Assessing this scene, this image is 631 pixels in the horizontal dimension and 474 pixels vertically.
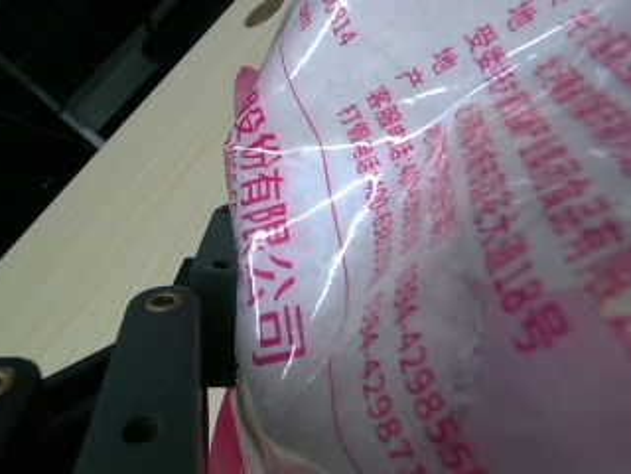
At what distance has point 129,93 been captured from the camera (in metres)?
1.46

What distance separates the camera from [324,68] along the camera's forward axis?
0.297ft

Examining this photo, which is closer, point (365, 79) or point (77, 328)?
point (365, 79)

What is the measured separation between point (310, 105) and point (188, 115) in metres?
0.35

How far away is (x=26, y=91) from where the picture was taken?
129.0cm

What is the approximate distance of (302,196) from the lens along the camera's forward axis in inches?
3.52

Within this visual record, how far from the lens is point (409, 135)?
0.09 m

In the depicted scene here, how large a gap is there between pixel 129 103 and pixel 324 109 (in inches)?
62.87

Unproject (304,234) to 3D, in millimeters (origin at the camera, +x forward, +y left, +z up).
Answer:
(86, 2, 1)

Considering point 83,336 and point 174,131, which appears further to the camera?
point 174,131

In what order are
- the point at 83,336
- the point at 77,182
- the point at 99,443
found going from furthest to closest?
1. the point at 77,182
2. the point at 83,336
3. the point at 99,443

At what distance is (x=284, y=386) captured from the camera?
0.07m

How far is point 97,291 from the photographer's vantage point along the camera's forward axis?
32.2cm

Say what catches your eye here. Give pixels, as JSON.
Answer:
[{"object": "bag", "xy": [484, 245]}]

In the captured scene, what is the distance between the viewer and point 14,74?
1.20m

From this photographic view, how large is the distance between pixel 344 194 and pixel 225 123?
303 millimetres

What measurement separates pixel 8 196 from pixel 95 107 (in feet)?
1.35

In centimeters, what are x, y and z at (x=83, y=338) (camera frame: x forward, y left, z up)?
(29.9, 16.8, -7.4)
